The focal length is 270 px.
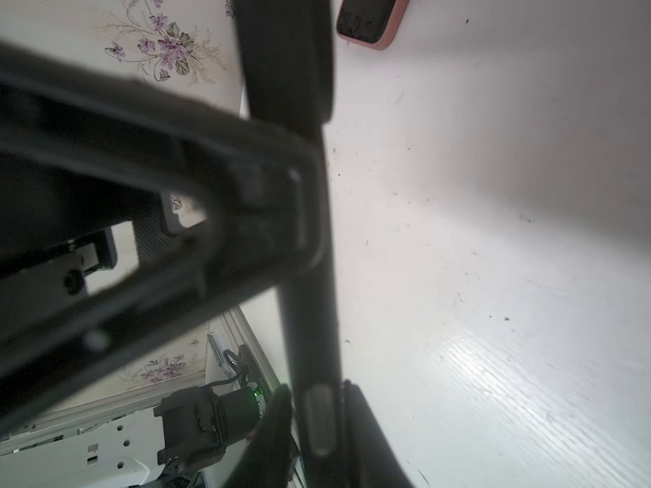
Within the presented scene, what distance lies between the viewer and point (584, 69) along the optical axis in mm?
138

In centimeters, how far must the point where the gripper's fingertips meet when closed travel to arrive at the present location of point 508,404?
13.6

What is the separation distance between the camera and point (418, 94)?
20.6cm

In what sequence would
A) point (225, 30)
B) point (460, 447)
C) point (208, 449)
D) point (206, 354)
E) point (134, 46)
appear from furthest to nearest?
point (206, 354) → point (225, 30) → point (134, 46) → point (208, 449) → point (460, 447)

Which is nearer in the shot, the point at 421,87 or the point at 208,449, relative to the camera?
the point at 421,87

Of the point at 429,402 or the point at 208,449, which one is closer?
the point at 429,402

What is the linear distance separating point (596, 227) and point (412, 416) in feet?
0.545

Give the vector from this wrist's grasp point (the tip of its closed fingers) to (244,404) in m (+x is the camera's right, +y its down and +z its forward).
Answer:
(-0.113, 0.167, 0.297)

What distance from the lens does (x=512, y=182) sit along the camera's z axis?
0.162 metres

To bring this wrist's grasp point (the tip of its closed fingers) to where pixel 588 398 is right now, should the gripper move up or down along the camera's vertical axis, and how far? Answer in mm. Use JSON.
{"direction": "down", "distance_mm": 19}

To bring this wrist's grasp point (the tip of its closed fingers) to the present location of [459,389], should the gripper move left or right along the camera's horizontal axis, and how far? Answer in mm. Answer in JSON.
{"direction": "right", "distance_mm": 93}

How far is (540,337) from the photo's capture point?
0.504 feet

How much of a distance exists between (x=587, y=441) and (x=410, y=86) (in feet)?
0.726

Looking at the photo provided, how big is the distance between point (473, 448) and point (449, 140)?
188mm

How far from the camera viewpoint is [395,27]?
0.712ft

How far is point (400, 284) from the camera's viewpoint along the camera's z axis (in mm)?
223

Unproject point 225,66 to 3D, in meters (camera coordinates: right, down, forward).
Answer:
(-0.190, -0.312, 0.505)

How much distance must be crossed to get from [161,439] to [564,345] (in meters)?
0.402

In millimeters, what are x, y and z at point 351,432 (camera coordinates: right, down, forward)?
(7, 46, 72)

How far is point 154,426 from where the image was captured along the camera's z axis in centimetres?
32.6

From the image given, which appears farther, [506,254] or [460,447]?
[460,447]

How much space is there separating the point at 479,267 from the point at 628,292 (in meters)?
0.061

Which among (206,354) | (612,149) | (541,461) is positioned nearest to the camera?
(612,149)

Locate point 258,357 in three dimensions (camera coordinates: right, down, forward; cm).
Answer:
(-10.9, 17.2, 44.0)

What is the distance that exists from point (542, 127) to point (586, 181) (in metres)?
0.033

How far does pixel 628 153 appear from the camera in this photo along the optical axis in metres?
0.128

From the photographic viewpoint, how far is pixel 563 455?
0.147 m
